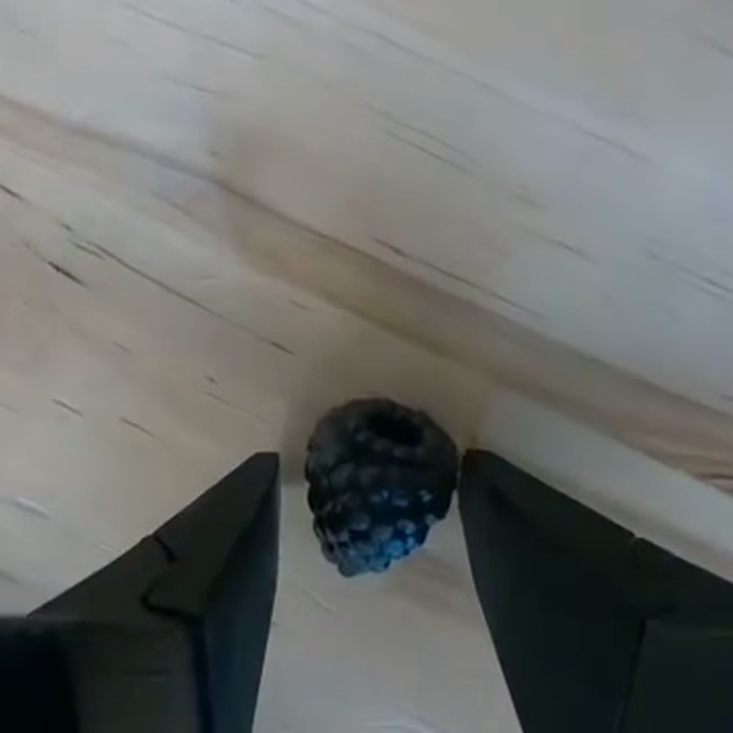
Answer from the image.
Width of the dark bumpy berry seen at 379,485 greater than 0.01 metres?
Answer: yes
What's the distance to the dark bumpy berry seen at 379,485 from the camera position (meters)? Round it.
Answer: 0.10 metres
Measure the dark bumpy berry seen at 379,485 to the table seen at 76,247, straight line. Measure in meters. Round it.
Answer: 0.06 metres
